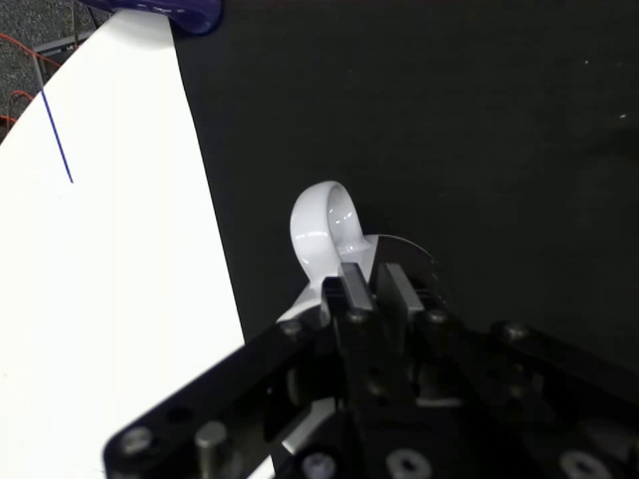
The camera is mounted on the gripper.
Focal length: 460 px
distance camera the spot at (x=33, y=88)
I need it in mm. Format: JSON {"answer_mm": 1112}
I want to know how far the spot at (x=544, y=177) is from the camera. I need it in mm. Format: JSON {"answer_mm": 247}
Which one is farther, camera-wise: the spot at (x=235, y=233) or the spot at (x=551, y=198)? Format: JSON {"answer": "spot at (x=235, y=233)"}
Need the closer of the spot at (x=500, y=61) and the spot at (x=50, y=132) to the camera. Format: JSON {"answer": "spot at (x=500, y=61)"}
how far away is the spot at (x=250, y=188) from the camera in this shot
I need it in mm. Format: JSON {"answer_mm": 280}
